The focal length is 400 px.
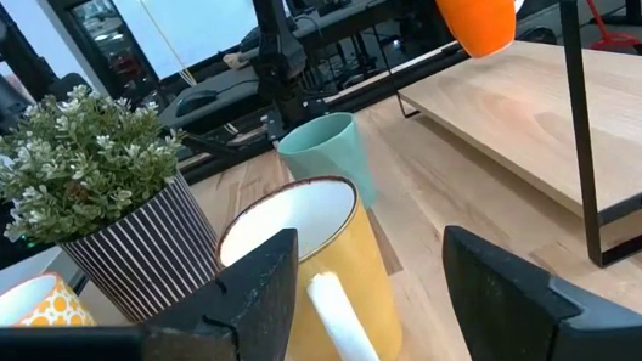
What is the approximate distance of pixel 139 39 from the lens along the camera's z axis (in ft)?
11.07

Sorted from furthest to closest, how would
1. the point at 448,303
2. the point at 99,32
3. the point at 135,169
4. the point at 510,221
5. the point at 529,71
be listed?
the point at 99,32 > the point at 529,71 > the point at 135,169 > the point at 510,221 > the point at 448,303

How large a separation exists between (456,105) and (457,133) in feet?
0.22

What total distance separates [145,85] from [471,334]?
3.97 m

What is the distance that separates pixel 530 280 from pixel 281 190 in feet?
0.71

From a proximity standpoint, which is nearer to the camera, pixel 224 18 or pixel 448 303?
pixel 448 303

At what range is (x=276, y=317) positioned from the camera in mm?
80

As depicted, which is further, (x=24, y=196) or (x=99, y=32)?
(x=99, y=32)

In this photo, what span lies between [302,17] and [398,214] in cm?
87.4

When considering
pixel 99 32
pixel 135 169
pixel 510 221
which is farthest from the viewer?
pixel 99 32

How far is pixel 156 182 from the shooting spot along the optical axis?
0.39 m

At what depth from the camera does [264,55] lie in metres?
0.66

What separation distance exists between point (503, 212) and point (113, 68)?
12.812 ft

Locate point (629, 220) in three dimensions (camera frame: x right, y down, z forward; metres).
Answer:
(0.223, 0.029, 0.274)

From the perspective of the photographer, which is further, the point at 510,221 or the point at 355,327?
the point at 510,221

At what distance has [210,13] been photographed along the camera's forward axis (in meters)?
3.31

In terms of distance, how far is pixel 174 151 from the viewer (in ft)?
1.31

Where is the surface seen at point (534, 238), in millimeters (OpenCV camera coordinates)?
(168, 46, 302)

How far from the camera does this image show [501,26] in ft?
1.57

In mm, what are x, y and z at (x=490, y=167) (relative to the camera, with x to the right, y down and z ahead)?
(181, -14, 412)

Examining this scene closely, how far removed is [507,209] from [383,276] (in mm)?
163

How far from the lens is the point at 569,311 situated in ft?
0.20

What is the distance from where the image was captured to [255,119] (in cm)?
100.2
